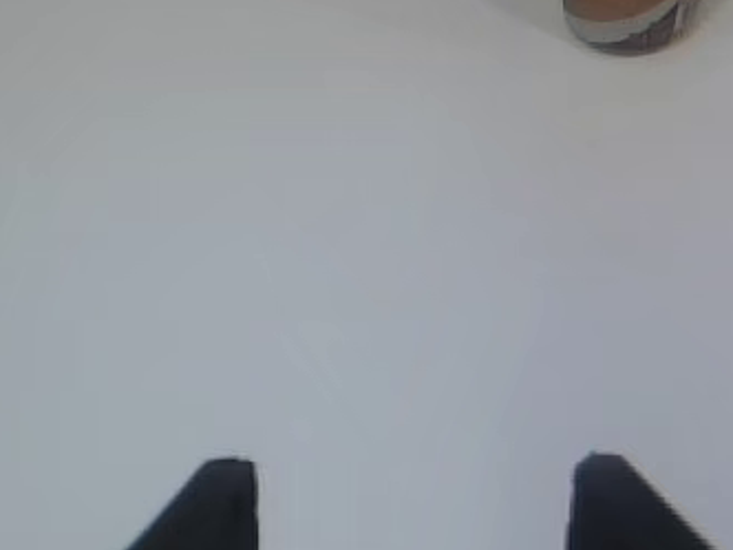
depth from camera for pixel 694,40 -> Around 463 mm.
Pixel 681,40 and pixel 296,387: which of them is farther from the lens? -> Pixel 681,40 is further away.
Checking: how far is pixel 634,301 from pixel 281,272? -> My estimate is 131 mm.
What is the true 3D distance from pixel 296,387 to pixel 433,204? -> It comes to 94 mm.
From where this photo was taken, how far away is pixel 641,343? -> Estimated at 379 mm.
Between pixel 681,40 and pixel 641,343, what's the distance? -> Close to 156 mm.
